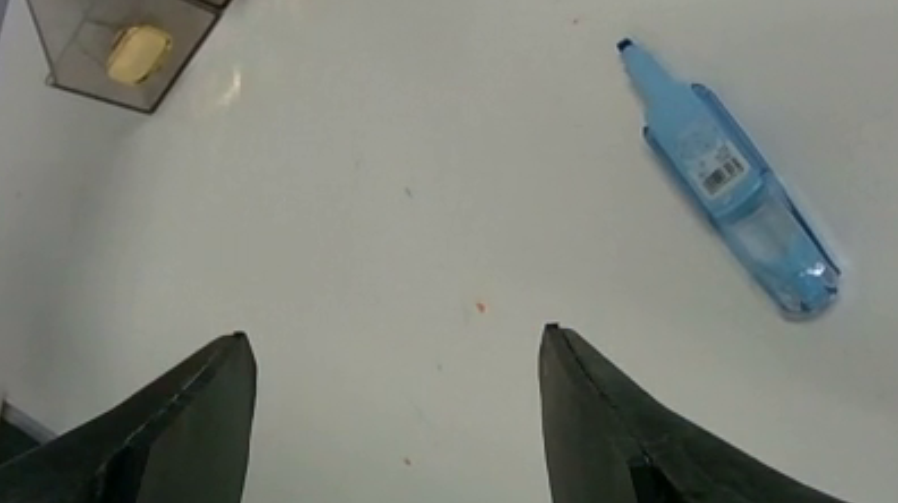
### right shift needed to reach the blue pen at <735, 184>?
yes

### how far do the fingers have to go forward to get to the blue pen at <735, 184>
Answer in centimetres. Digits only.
11.2

